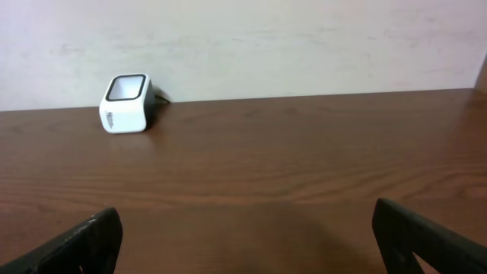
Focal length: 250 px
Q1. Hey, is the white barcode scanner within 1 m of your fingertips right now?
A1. yes

